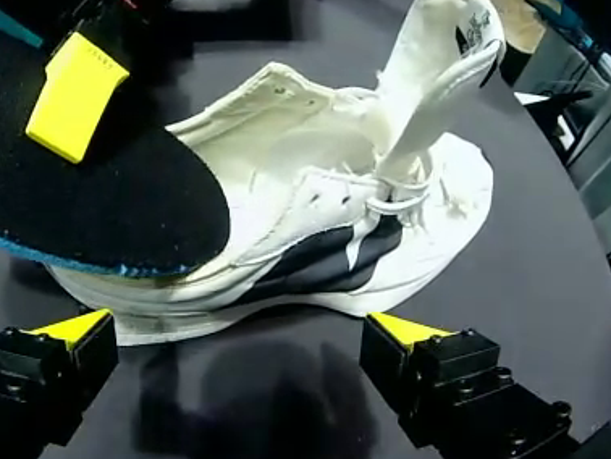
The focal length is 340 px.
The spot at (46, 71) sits 84 mm from the camera.
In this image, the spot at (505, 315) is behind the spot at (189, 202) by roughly 102 mm.
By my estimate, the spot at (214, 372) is 178 mm from the camera.
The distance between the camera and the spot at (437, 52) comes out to 135 mm.
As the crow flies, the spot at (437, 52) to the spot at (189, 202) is 129 mm.
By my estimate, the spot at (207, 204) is 138 mm from the camera.
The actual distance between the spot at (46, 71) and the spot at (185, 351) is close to 159 mm.
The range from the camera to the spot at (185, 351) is 180 mm.
